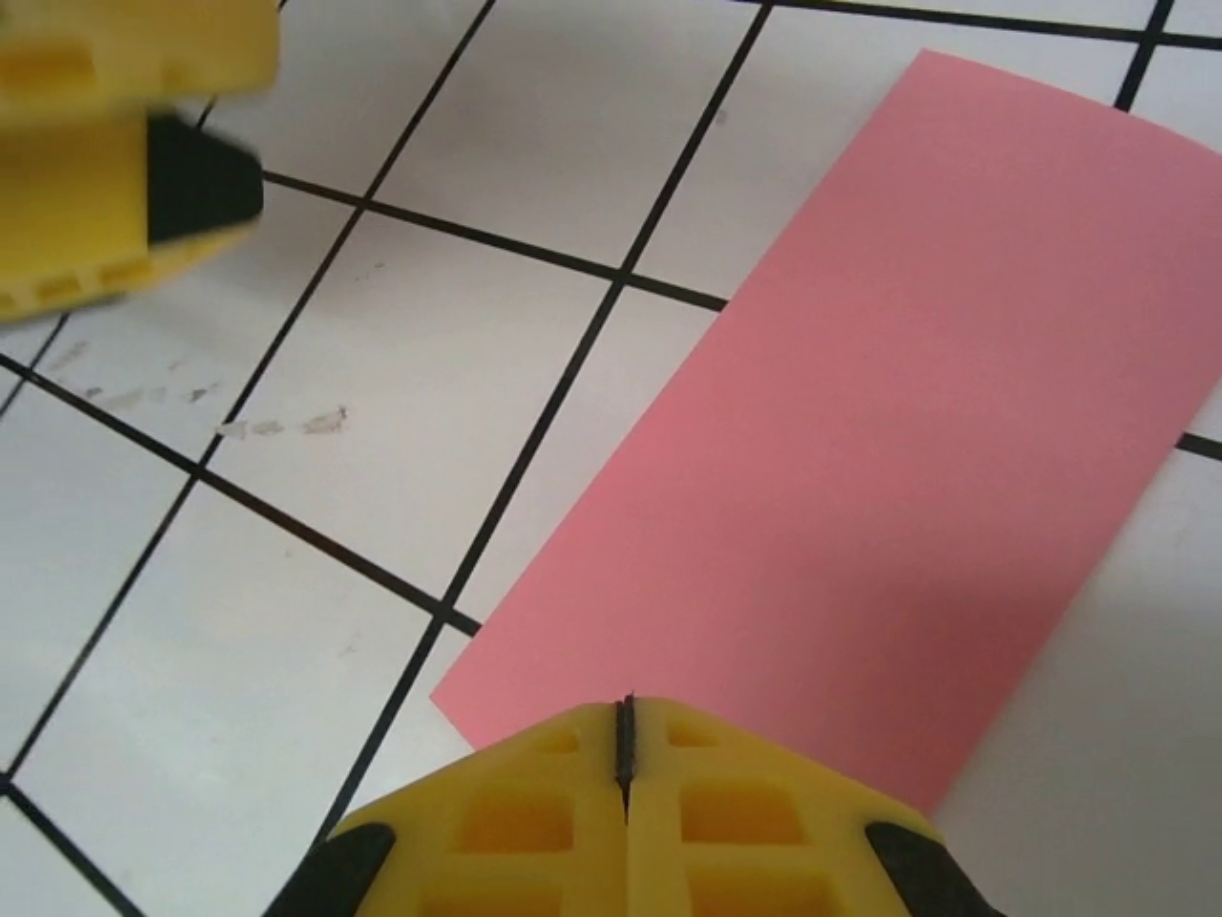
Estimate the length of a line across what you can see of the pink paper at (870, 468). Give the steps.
Real size ~ 9.9 cm
Opposite edges: (703, 341), (1060, 612)
Size in pixels = sqrt((1060 - 703)**2 + (612 - 341)**2) = 448 px
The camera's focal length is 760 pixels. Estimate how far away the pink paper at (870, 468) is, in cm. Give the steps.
Depth = focal length * real size / size in pixels = 760 * 9.9 / 448 = 16.8 cm
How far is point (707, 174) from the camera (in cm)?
20.9
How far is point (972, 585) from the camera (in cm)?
15.4
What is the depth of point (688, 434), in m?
0.185
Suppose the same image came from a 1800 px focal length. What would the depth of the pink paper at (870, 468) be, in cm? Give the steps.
Depth = focal length * real size / size in pixels = 1800 * 9.9 / 448 = 39.8 cm
